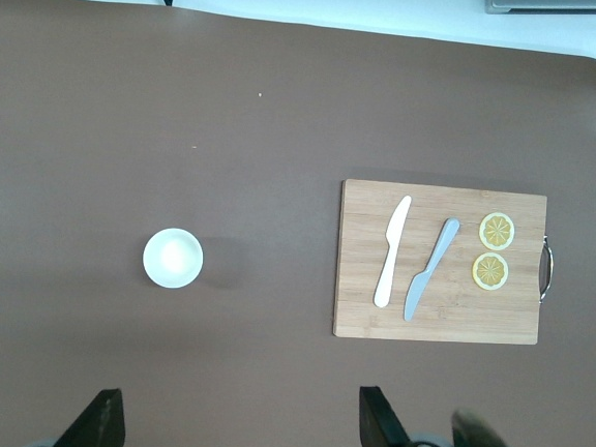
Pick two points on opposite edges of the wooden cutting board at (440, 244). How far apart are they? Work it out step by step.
Real span ≈ 24.0 cm
Opposite edges: (434, 341), (445, 187)
Apparent span = √((445 − 434)² + (341 − 187)²) = 154 px
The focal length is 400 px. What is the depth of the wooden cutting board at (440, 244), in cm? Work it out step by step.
Distance = focal length × real span / apparent span = 400 × 24.0 / 154 = 62.3 cm
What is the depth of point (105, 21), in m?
0.584
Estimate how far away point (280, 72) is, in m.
0.606
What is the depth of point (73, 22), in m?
0.580
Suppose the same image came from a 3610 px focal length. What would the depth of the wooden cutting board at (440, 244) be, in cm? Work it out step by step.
Distance = focal length × real span / apparent span = 3610 × 24.0 / 154 = 562.6 cm
